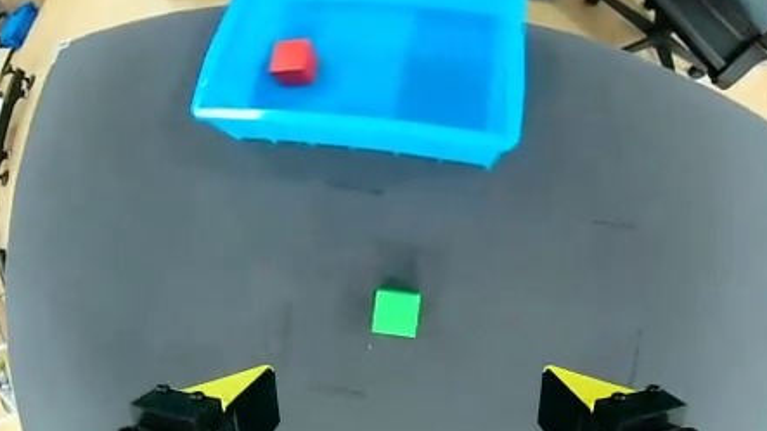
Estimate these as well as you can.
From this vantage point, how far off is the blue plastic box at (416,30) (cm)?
Approximately 28.2 cm.
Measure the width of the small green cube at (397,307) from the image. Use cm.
Approximately 3.0 cm.
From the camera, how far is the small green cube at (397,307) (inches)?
Approximately 9.6 in.
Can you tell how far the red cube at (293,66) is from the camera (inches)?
Approximately 9.8 in.
